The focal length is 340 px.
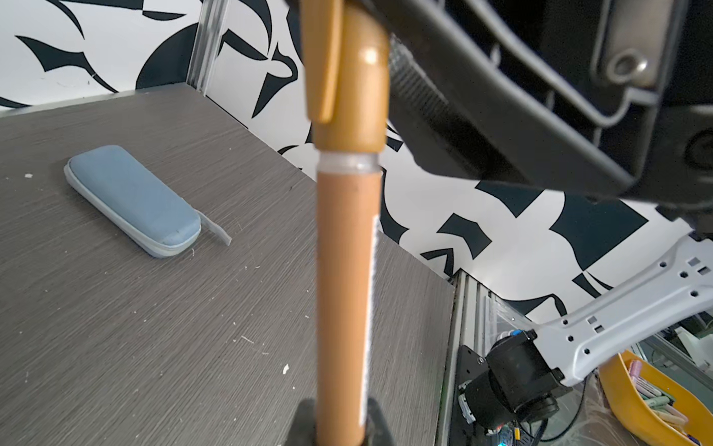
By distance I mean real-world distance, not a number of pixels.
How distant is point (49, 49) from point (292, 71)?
0.403m

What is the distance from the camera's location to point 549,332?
0.420 metres

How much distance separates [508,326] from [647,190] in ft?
2.296

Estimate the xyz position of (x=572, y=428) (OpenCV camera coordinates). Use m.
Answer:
(0.363, 0.326, 0.599)

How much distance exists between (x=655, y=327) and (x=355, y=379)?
0.437 m

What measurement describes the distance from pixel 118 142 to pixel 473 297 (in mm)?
705

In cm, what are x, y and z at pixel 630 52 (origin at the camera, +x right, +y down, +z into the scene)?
(5.5, -3.2, 7.3)

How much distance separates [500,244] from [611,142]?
0.697 meters

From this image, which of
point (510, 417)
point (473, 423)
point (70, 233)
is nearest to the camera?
point (70, 233)

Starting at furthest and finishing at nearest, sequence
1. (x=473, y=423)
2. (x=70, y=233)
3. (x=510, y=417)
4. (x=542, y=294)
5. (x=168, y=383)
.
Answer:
(x=542, y=294) → (x=473, y=423) → (x=510, y=417) → (x=70, y=233) → (x=168, y=383)

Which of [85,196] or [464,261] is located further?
[464,261]

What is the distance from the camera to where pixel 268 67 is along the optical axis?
727 mm

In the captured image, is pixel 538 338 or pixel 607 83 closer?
pixel 607 83

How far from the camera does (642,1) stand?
7.3cm

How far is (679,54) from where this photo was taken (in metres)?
0.076

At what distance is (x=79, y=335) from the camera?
0.312 meters

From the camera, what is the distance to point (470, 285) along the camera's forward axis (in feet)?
2.466

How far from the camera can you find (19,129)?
43.0cm

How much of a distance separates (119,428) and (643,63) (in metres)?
0.393

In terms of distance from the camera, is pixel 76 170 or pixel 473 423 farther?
pixel 473 423

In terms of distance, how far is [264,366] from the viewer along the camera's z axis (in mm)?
391

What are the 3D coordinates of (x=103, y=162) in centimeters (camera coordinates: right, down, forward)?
(-32.5, -7.3, 41.5)

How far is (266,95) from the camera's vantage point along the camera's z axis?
75.2 centimetres
